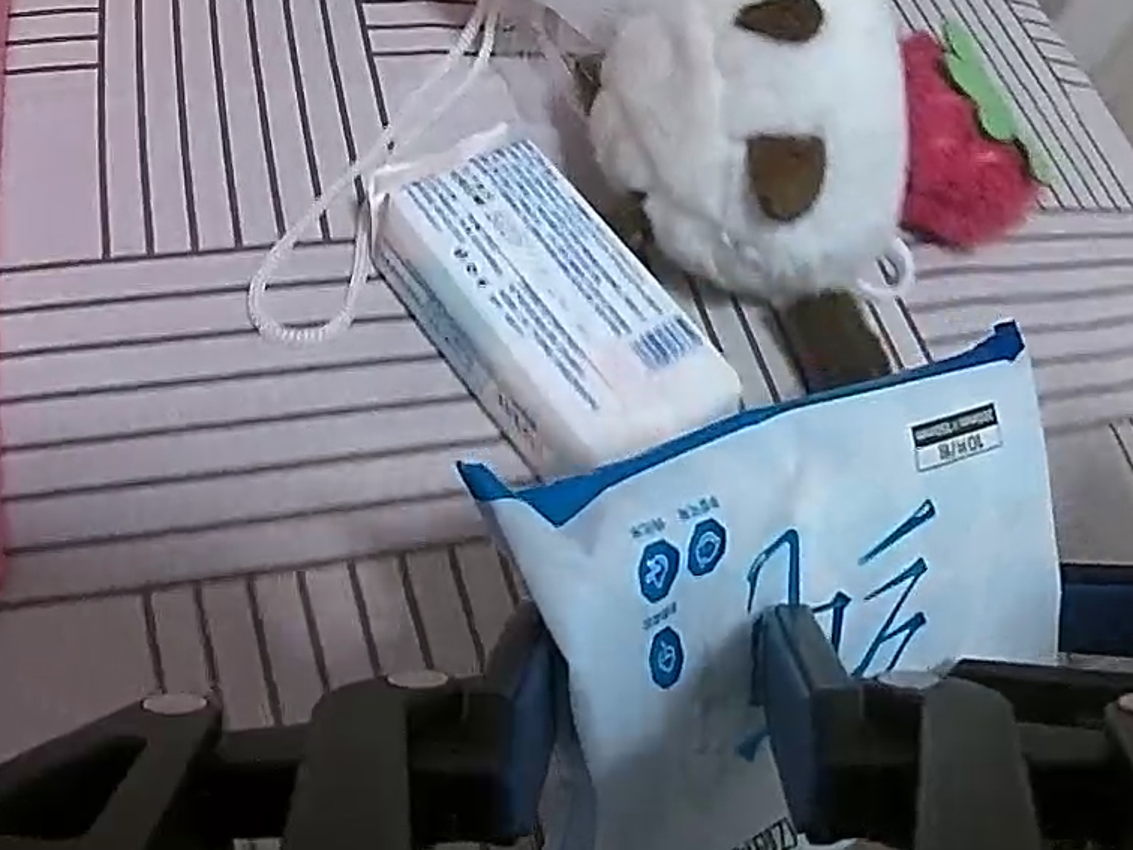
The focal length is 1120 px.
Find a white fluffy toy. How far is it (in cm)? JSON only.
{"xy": [754, 96], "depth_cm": 22.8}
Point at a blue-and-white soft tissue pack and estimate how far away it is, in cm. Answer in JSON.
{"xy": [895, 502], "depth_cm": 17.5}
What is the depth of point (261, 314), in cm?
22.6
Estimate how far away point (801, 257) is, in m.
0.244
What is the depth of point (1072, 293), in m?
0.326
